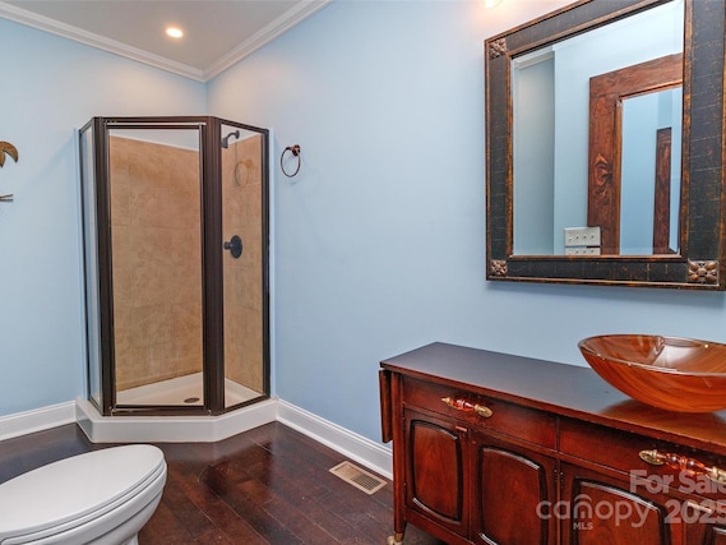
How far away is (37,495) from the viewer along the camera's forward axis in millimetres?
1249

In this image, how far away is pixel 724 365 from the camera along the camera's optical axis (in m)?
1.13

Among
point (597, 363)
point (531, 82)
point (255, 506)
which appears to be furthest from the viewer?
point (255, 506)

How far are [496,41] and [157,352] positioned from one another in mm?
2888

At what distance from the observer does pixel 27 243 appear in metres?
2.55

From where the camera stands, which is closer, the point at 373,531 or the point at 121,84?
the point at 373,531

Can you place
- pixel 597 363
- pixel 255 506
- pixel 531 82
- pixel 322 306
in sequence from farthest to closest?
pixel 322 306
pixel 255 506
pixel 531 82
pixel 597 363

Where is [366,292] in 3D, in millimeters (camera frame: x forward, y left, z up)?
(2224, -19, -113)

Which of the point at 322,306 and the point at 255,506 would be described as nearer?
the point at 255,506

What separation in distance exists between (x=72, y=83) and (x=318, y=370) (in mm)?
2553

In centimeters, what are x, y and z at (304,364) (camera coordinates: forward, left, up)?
(264, 39, -60)

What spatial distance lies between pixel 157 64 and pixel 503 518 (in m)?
3.59

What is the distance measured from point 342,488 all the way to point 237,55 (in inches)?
116

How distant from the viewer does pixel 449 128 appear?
1824 mm

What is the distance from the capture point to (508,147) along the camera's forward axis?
1622 millimetres

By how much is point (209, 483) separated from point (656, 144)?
7.79 feet

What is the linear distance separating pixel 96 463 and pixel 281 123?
7.05 ft

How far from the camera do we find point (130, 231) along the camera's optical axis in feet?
9.16

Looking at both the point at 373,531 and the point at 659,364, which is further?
the point at 373,531

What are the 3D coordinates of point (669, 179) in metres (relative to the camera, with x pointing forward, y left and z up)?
(1.30, -0.96, 0.29)

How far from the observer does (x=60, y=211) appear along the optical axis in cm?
268

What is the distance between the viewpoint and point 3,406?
8.17 ft

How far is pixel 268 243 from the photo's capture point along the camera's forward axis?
2.82m
